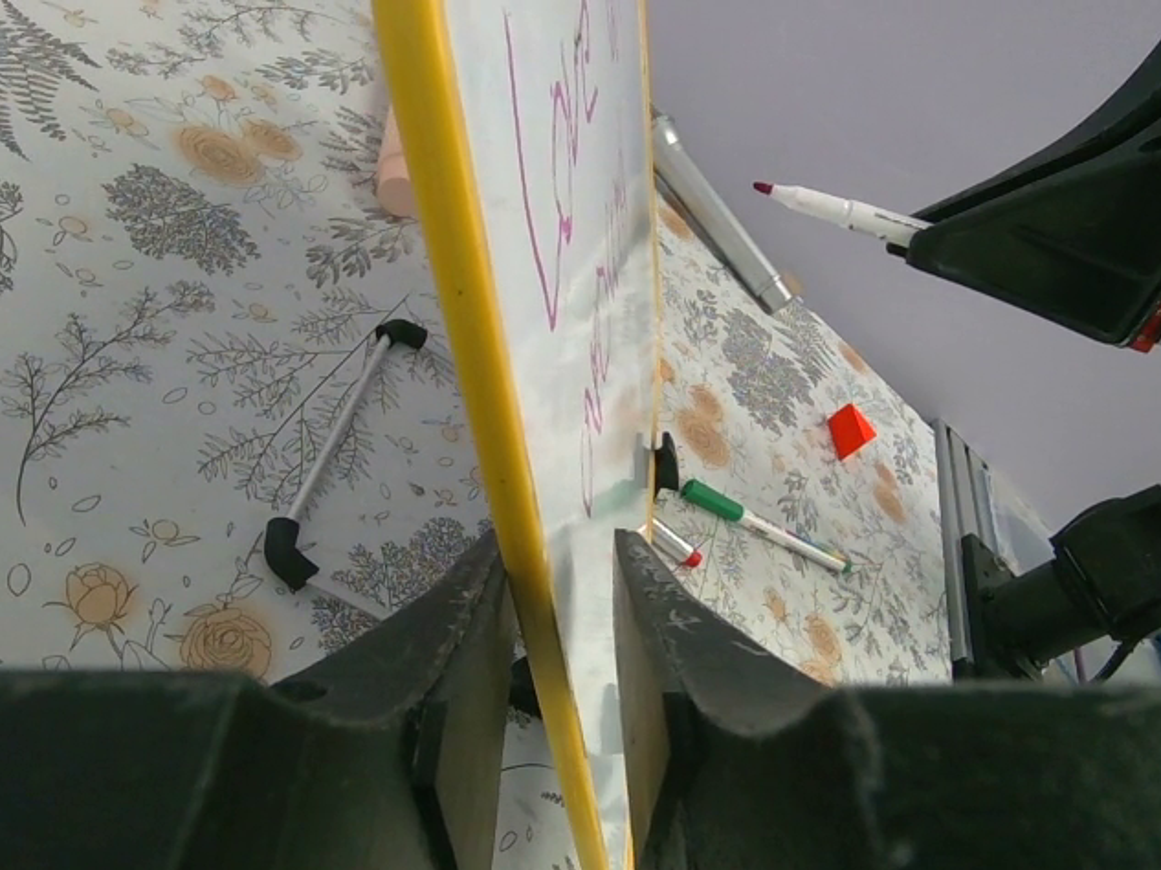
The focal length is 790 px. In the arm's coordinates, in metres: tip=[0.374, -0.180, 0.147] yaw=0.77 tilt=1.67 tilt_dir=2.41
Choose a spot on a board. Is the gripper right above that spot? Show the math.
Board: at (518, 74)
Where the gripper would land: (560, 548)
Offset right in the image ≈ -0.050 m
Offset up in the image ≈ 0.017 m
Image right, in the arm's axes = (cos(yaw), sin(yaw)) = (cos(0.77), sin(0.77)) = (0.718, 0.696)
Image up, in the arm's axes = (-sin(yaw), cos(yaw)) = (-0.696, 0.718)
Move = offset right × image right + offset up × image up = -0.050 × (0.718, 0.696) + 0.017 × (-0.696, 0.718) = (-0.048, -0.023) m
Target = tip + move = (0.374, -0.180) + (-0.048, -0.023) = (0.326, -0.203) m
Length of the move = √((-0.048)² + (-0.023)²) = 0.053 m
Lined up (within 0.02 m)? 0.053 ≥ 0.02, so no
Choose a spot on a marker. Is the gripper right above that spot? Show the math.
Marker: at (846, 211)
Where the gripper would land: (560, 548)
Offset right in the image ≈ 0.092 m
Offset up in the image ≈ 0.170 m
Image right, in the arm's axes = (cos(yaw), sin(yaw)) = (cos(0.77), sin(0.77)) = (0.718, 0.696)
Image up, in the arm's axes = (-sin(yaw), cos(yaw)) = (-0.696, 0.718)
Move = offset right × image right + offset up × image up = 0.092 × (0.718, 0.696) + 0.170 × (-0.696, 0.718) = (-0.052, 0.186) m
Target = tip + move = (0.374, -0.180) + (-0.052, 0.186) = (0.322, 0.006) m
Length of the move = √((-0.052)² + 0.186²) = 0.193 m
Lined up (within 0.02 m)? 0.193 ≥ 0.02, so no
